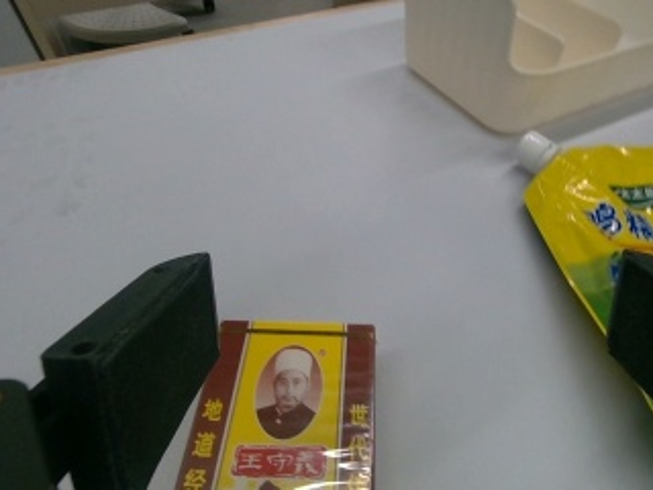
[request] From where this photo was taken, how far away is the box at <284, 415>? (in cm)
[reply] 14.4 cm
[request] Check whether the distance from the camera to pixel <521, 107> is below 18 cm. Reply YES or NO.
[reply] NO
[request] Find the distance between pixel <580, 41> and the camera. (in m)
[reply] 0.286 m
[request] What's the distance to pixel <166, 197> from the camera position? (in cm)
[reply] 25.5 cm
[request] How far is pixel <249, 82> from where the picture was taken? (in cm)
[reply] 34.2 cm
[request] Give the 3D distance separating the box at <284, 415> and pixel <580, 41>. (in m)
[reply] 0.304 m
